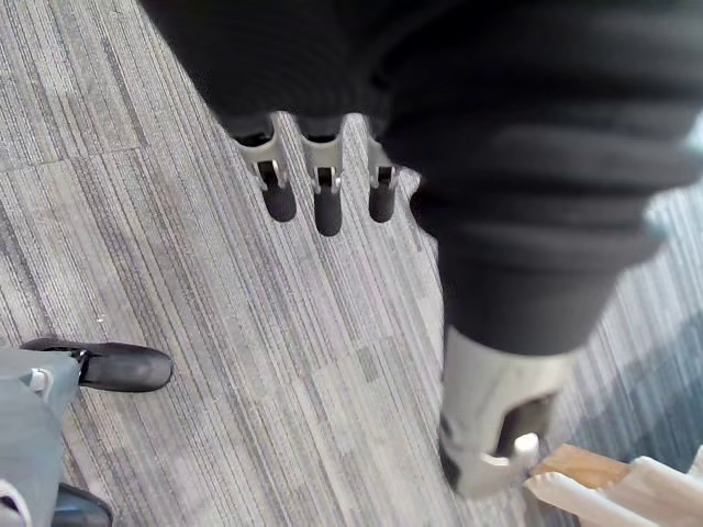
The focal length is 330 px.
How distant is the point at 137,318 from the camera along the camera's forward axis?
20.13 inches

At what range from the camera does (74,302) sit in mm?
483

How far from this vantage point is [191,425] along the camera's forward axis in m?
0.526

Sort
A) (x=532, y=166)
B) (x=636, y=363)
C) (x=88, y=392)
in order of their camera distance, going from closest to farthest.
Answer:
(x=532, y=166) < (x=88, y=392) < (x=636, y=363)

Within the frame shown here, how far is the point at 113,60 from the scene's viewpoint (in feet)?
1.756

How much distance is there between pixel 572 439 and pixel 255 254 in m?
0.945

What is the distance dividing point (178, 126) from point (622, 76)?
0.663m

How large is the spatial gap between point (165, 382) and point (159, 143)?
0.387 m

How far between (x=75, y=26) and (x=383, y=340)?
745mm

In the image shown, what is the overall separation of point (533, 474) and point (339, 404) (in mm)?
519

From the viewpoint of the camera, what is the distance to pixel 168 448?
51.1 cm

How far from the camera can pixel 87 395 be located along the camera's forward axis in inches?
18.85

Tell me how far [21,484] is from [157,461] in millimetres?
339

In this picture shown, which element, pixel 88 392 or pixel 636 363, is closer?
pixel 88 392

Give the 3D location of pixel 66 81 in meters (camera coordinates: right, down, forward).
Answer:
(-0.449, -0.293, 0.506)

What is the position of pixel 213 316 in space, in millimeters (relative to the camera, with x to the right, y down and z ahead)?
(-243, 74, 553)

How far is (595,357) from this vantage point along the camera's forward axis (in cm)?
96.6

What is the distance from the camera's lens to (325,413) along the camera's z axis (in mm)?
613

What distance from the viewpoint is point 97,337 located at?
0.490 meters

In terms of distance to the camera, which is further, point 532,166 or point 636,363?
point 636,363

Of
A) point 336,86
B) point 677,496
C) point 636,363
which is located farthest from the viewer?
point 636,363

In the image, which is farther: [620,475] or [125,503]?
[620,475]

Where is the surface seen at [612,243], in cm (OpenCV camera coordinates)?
(3.8, -0.4, 5.0)
